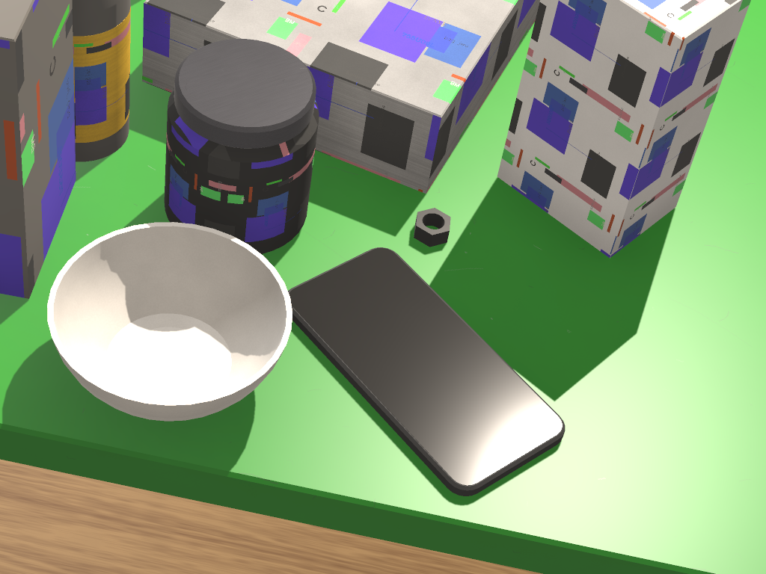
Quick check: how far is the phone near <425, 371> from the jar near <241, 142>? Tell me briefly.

Roughly 6.0in in a straight line.

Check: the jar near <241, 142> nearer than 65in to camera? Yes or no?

Yes.

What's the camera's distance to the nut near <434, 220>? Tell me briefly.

It's about 36.7in away.

